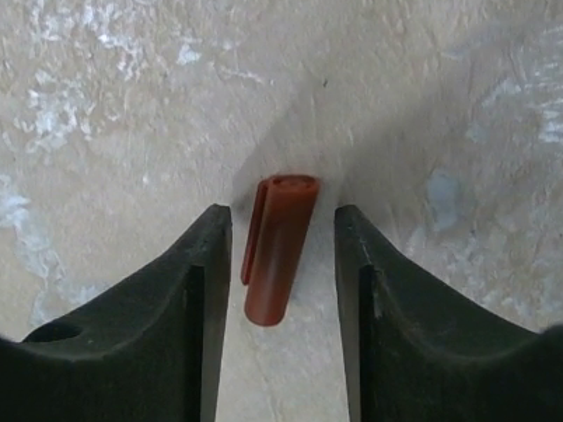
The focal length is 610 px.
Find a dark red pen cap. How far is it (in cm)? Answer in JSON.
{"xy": [287, 192], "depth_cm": 14.5}
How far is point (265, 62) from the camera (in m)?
0.140
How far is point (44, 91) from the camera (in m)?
0.153
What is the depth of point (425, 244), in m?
0.150
